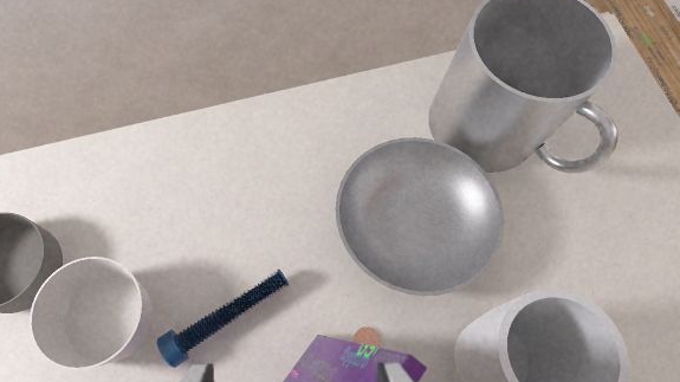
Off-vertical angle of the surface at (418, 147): 32 degrees
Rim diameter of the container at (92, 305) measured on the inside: 7.2 centimeters
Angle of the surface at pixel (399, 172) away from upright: 56 degrees
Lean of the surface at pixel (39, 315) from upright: 6 degrees
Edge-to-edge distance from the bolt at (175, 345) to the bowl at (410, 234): 5.0 centimeters
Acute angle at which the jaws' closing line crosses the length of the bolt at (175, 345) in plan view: 33 degrees
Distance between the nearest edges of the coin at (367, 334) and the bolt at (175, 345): 6.1 centimeters
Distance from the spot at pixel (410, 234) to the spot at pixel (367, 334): 8.6 centimeters
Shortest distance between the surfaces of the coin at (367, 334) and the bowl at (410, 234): 3.7 centimeters
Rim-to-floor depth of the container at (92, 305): 3.7 centimeters
